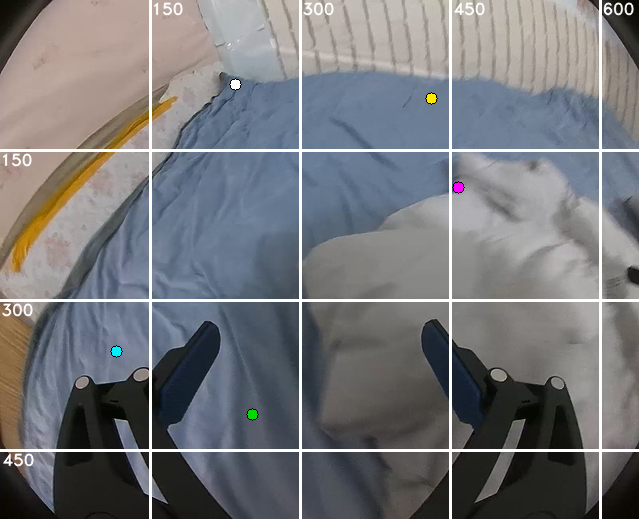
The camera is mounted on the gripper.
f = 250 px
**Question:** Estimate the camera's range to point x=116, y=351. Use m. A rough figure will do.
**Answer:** Around 0.27 metres.

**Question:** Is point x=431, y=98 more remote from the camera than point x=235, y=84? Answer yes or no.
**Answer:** No.

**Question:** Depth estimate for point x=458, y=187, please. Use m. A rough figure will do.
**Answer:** Around 0.33 metres.

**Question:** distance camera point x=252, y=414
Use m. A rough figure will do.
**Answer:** Around 0.21 metres.

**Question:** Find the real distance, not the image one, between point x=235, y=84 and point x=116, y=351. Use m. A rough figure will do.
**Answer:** Around 1.06 metres.

